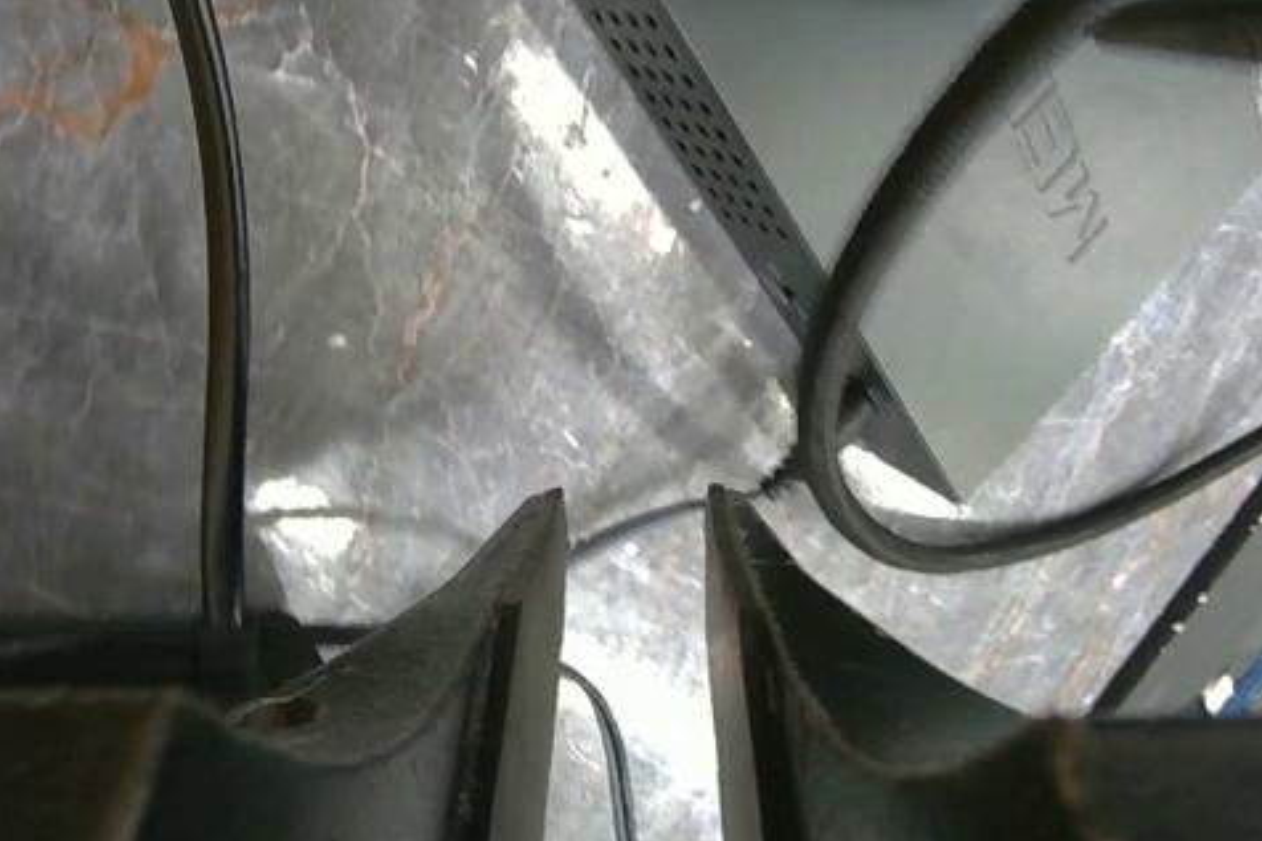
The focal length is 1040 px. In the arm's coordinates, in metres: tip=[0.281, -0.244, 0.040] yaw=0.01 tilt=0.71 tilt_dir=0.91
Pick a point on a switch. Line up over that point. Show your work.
Switch: pixel (894, 38)
Where the gripper would land: (541, 435)
Gap right in the picture ≈ 0.049 m
Gap up in the picture ≈ 0.065 m
Picture right, in the arm's axes = (cos(yaw), sin(yaw)) = (cos(0.01), sin(0.01)) = (1.000, 0.010)
Picture up, in the arm's axes = (-sin(yaw), cos(yaw)) = (-0.010, 1.000)
Move = gap right × picture right + gap up × picture up = 0.049 × (1.000, 0.010) + 0.065 × (-0.010, 1.000) = (0.048, 0.065) m
Goal = tip + move = (0.281, -0.244) + (0.048, 0.065) = (0.329, -0.179) m
Distance to move = √(0.048² + 0.065²) = 0.081 m
Lined up already (within 0.02 m)? 0.081 ≥ 0.02, so no
